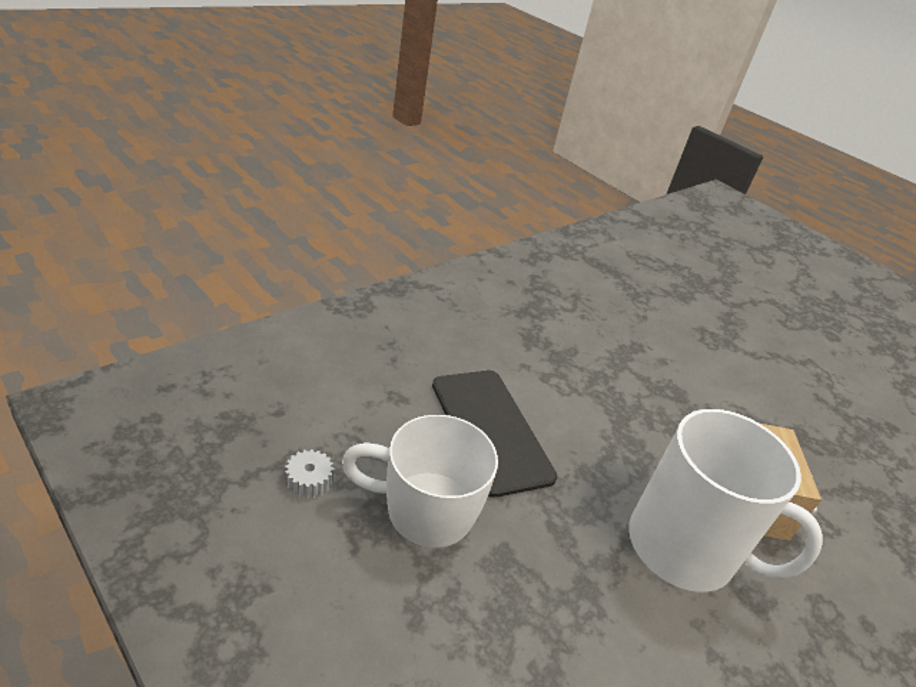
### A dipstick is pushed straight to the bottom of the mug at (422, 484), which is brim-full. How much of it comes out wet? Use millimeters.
64 mm.

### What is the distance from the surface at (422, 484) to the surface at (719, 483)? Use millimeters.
251 mm.

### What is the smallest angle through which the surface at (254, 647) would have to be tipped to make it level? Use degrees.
0°.

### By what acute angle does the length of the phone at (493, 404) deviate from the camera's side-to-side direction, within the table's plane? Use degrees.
69°.

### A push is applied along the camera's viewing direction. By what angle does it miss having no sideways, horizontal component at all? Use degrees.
52°.

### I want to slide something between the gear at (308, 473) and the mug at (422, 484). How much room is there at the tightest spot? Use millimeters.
16 mm.

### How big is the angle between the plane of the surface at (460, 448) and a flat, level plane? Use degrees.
87°.

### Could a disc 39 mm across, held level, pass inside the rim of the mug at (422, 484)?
Yes.

